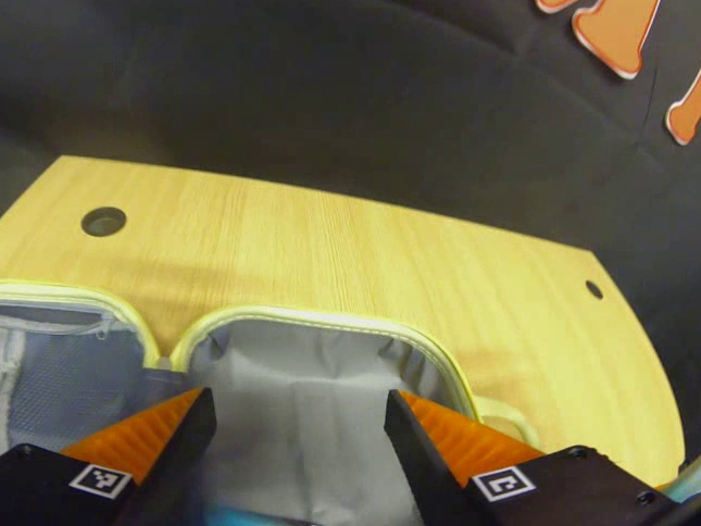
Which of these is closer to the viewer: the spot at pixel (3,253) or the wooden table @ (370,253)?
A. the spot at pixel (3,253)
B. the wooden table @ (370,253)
A
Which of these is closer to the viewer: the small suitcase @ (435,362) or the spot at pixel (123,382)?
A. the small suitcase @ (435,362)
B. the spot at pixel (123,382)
B
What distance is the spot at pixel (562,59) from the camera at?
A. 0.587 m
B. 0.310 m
B
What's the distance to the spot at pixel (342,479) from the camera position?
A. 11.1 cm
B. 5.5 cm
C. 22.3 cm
C
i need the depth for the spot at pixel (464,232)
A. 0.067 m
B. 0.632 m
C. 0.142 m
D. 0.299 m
B
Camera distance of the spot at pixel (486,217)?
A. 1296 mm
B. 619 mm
B
